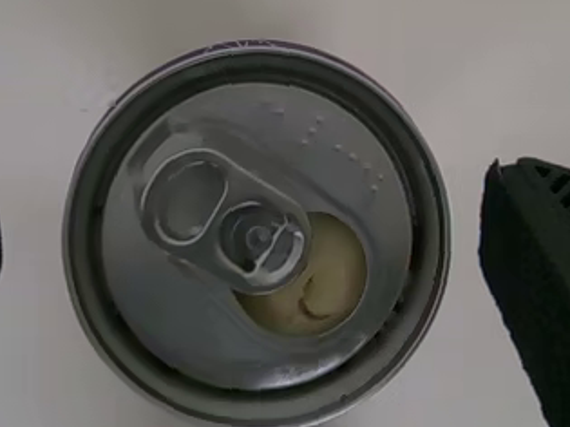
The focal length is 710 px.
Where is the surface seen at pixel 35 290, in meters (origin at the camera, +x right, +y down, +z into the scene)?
(-0.087, 0.026, 0.251)

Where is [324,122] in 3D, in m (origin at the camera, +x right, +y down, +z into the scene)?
(0.006, -0.013, 0.098)

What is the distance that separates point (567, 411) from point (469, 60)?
7.19 inches

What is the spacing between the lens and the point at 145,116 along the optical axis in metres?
0.098

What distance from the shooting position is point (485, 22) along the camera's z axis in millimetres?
247

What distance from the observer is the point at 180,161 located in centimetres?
9.8

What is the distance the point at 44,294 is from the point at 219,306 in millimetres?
167

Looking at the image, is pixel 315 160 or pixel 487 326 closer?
pixel 315 160

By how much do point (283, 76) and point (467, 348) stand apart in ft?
0.626

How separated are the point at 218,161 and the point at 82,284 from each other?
27 millimetres

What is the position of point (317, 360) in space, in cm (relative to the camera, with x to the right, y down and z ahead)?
(0.5, 2.1, 10.5)

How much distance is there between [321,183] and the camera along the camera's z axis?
0.100 metres

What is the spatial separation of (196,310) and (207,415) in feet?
0.053

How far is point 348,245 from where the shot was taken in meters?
0.103

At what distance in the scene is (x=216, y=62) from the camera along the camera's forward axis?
0.097 m

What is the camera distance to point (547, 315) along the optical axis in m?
0.091

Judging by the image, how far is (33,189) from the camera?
247mm

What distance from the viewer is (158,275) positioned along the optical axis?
0.101 metres

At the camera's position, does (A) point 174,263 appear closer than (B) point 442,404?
Yes

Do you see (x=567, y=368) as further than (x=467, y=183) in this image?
No

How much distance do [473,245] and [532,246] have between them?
0.546 feet
